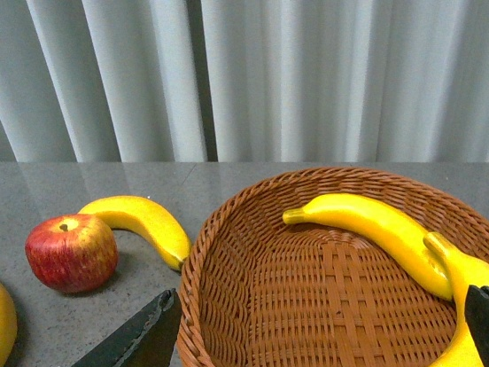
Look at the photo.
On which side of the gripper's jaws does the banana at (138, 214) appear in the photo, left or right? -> left
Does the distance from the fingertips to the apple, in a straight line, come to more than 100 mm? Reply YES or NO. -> YES
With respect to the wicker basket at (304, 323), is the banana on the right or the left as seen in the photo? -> left
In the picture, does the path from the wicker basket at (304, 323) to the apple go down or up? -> up
